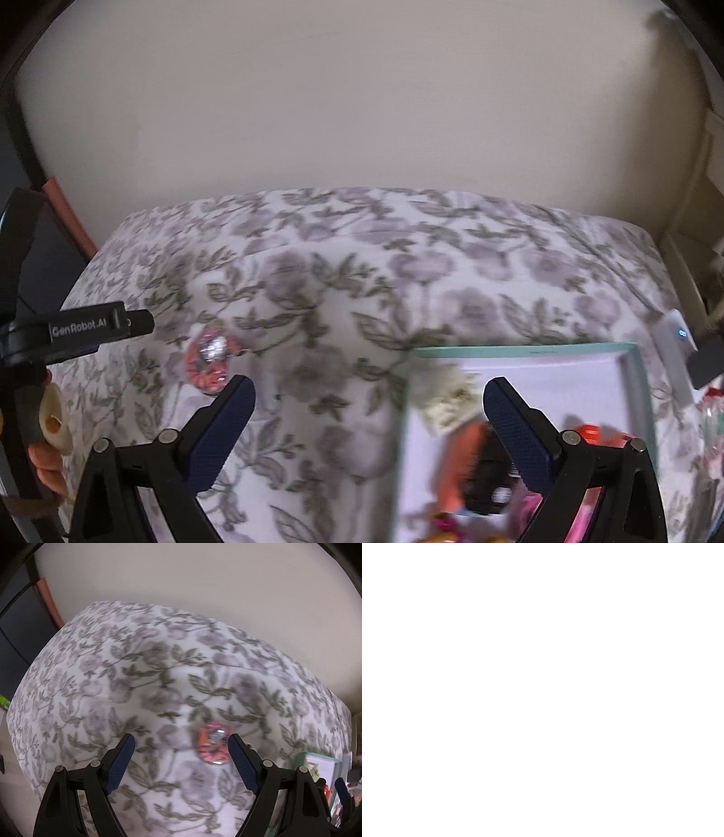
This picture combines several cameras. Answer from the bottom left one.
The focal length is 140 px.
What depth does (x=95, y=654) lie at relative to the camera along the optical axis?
295 mm

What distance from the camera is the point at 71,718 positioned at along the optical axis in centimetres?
22.4

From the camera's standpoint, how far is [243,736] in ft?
0.713

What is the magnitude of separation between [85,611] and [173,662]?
517 mm

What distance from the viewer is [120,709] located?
22.9 cm

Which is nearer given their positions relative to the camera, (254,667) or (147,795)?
(147,795)

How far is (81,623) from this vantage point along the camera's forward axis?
1.218 ft

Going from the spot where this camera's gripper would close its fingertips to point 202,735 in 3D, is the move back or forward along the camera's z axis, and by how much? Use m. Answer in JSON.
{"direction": "forward", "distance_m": 0.061}

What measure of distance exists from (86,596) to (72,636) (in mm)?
361

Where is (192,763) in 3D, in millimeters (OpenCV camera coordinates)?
(20, 102, 201)

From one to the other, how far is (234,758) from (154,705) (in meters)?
0.173

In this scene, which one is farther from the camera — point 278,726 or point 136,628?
point 136,628

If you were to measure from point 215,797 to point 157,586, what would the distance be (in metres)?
0.558

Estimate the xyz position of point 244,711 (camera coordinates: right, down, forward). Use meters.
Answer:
(0.118, 0.024, 0.236)

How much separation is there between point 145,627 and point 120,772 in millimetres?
354

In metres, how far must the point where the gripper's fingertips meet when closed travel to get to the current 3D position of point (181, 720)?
0.100

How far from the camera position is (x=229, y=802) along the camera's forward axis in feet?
0.560

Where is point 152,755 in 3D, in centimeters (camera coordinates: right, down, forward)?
(-4.5, 9.0, 20.6)

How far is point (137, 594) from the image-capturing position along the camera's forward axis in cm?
38.2

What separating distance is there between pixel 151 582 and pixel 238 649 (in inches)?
13.74

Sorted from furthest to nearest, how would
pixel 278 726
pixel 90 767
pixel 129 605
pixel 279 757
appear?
pixel 129 605 > pixel 278 726 > pixel 279 757 > pixel 90 767

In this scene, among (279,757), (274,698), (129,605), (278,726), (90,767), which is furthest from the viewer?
(129,605)

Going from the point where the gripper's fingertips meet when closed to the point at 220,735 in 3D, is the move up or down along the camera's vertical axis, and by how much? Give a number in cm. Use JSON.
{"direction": "down", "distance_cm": 2.0}

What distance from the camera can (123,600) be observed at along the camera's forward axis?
418 millimetres

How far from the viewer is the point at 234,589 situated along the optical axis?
0.837 ft

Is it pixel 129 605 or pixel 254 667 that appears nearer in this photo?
pixel 254 667

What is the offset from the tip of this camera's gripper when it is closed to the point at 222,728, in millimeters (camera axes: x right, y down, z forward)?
(64, 11, 70)
